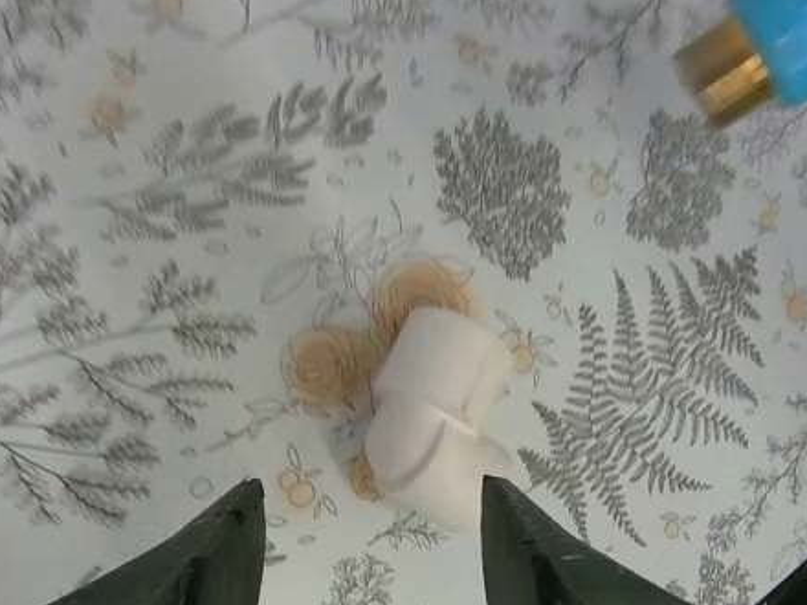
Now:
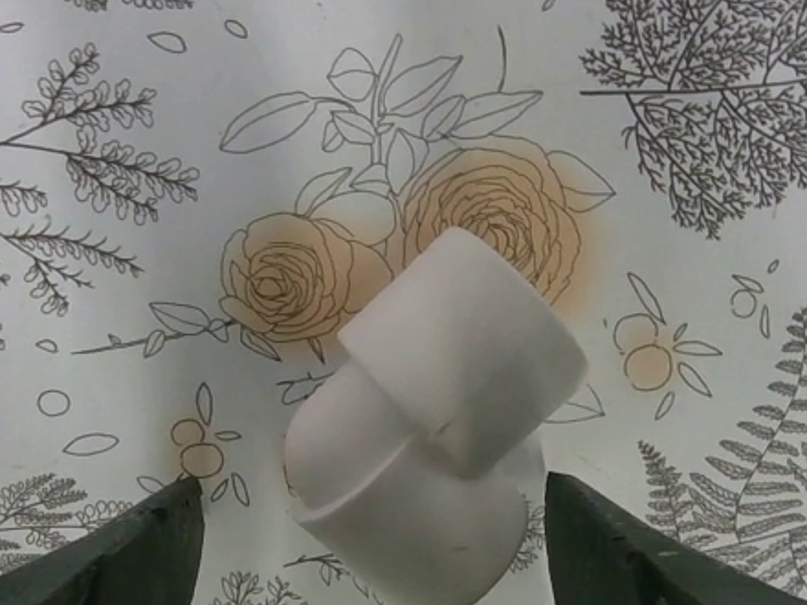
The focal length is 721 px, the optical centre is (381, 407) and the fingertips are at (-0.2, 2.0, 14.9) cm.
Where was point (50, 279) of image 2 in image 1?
[180, 409]
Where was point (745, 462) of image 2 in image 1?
[585, 395]
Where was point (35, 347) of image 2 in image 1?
[180, 455]
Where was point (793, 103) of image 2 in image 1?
[540, 203]
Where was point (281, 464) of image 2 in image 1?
[348, 481]
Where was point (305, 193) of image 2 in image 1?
[316, 314]
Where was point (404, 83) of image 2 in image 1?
[351, 240]
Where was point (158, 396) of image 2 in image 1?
[264, 462]
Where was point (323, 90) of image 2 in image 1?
[310, 255]
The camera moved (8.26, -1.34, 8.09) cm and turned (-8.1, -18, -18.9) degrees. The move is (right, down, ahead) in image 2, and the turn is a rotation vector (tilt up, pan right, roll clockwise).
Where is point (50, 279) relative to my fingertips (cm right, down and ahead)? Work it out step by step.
In image 1: (180, 409)
Lens distortion: small
With the camera's turn undone = (180, 409) rotated by (8.1, 18, 18.9) degrees = (433, 282)
Parallax in x = 433 - 50 = 383 px
Pixels from centre = 433 - 381 = 52 px
Depth = (focal length * move right - pixels from centre * move ahead) / parallax = (721 * 8.26 - 52 * 8.09) / 383 = (5955.46 - 420.68) / 383 = 5534.78 / 383 = 14.5 cm
Right of the camera = (x - centre x) * depth / focal length = (50 - 381) * 14.5 / 721 = -6.7 cm
Down from the camera = (y - centre y) * depth / focal length = (279 - 407) * 14.5 / 721 = -2.6 cm
From the fingertips = (right, down, depth) - fingertips = (-6.7, -2.6, 14.5) - (-0.2, 2.0, 14.9) = (-6.5, -4.6, -0.4) cm
Is that point where the fingertips would close? no
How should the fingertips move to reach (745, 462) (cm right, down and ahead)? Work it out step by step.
In image 1: (585, 395)
Lens distortion: small
With the camera's turn undone = (585, 395) rotated by (8.1, 18, 18.9) degrees = (871, 403)
Parallax in x = 871 - 745 = 126 px
Pixels from centre = 871 - 381 = 490 px
Depth = (focal length * move right - pixels from centre * move ahead) / parallax = (721 * 8.26 - 490 * 8.09) / 126 = (5955.46 - 3964.1) / 126 = 1991.36 / 126 = 15.8 cm
Right of the camera = (x - centre x) * depth / focal length = (745 - 381) * 15.8 / 721 = 8.0 cm
Down from the camera = (y - centre y) * depth / focal length = (462 - 407) * 15.8 / 721 = 1.2 cm
From the fingertips = (right, down, depth) - fingertips = (8.0, 1.2, 15.8) - (-0.2, 2.0, 14.9) = (8.2, -0.8, 0.9) cm
Is that point where the fingertips would close? no
